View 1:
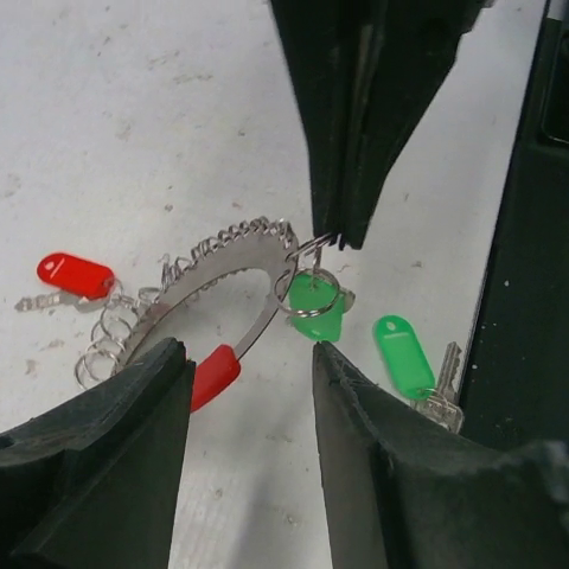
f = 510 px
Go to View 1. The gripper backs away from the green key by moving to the left.
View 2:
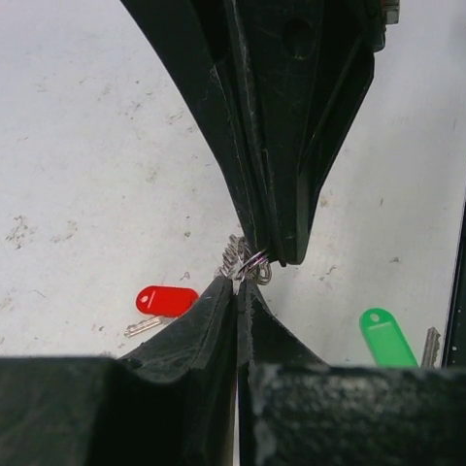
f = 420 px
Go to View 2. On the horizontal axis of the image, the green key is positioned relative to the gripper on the right.
